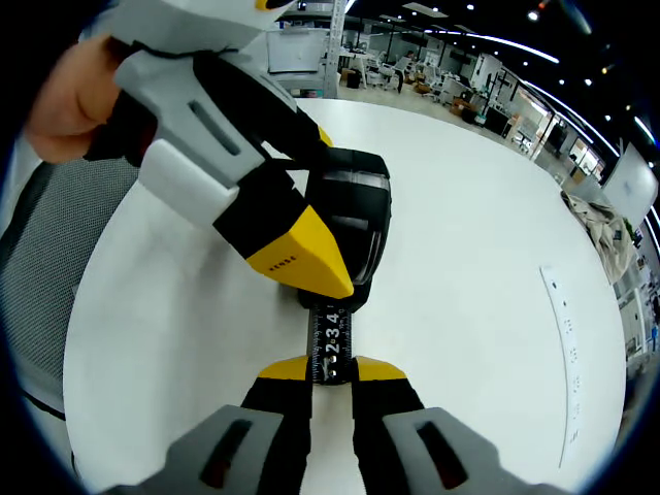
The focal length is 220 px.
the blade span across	1.0 inches
